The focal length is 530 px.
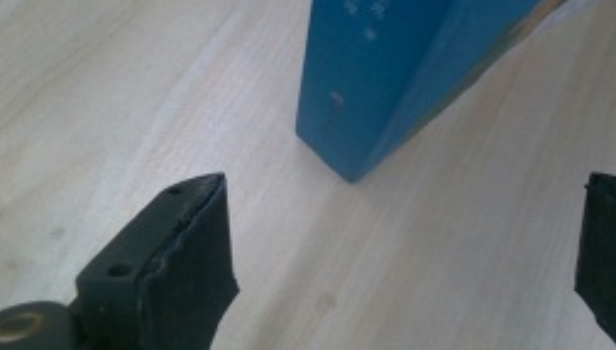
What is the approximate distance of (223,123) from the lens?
7.23 inches

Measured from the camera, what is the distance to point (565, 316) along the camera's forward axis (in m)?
0.174

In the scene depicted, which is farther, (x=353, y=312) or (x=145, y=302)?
(x=353, y=312)

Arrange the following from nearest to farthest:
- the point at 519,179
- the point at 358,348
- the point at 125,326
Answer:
the point at 125,326 < the point at 358,348 < the point at 519,179

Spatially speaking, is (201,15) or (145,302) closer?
(145,302)

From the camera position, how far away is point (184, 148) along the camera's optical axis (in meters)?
0.180

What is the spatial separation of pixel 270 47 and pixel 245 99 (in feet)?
0.072

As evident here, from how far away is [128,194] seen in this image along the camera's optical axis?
0.174 m

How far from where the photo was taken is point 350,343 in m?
0.166

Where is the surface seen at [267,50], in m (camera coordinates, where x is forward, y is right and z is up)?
(0.193, -0.014, 0.045)

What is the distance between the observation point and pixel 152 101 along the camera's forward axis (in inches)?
7.23

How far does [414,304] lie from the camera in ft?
0.562

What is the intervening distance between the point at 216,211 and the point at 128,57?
0.117 metres

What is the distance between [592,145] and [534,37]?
0.160 feet

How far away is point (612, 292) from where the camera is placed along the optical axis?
0.077 meters

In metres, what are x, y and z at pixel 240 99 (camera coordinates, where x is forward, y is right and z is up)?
(0.187, -0.023, 0.026)

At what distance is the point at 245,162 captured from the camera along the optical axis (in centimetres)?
18.0

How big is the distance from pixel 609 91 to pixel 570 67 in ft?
0.061

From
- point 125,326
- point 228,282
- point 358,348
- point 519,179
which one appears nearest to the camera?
point 125,326

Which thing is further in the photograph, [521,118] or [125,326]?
[521,118]

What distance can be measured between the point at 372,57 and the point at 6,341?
7.9cm

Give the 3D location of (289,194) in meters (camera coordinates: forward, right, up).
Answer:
(0.178, -0.006, -0.007)

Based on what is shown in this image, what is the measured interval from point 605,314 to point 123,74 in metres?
0.162
